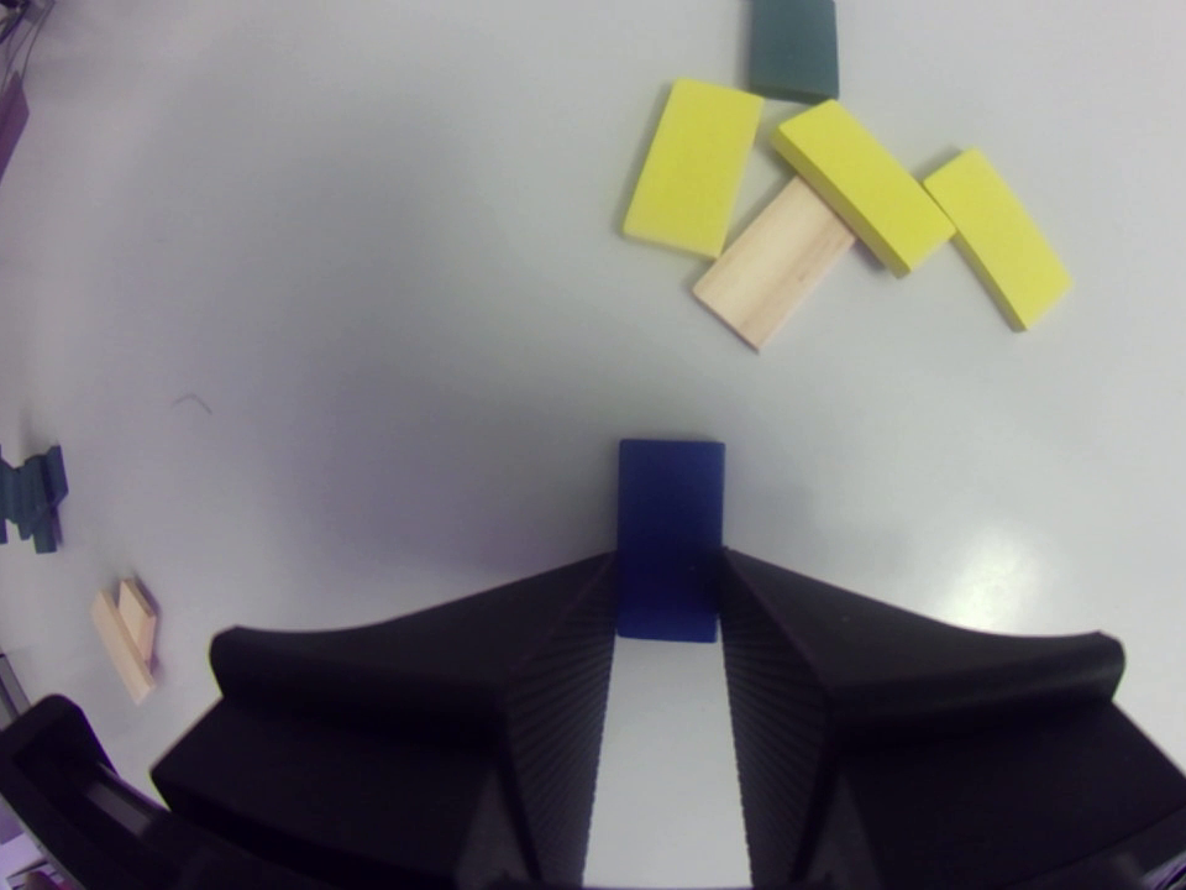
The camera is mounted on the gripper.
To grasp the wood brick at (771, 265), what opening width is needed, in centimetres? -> Roughly 1.9 cm.
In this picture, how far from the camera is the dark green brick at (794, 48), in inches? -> Roughly 4.4 in.
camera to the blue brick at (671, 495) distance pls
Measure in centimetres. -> Roughly 12.4 cm.
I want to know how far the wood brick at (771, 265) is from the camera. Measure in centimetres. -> Roughly 11.3 cm.
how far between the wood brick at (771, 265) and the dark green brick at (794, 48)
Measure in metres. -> Roughly 0.057 m.
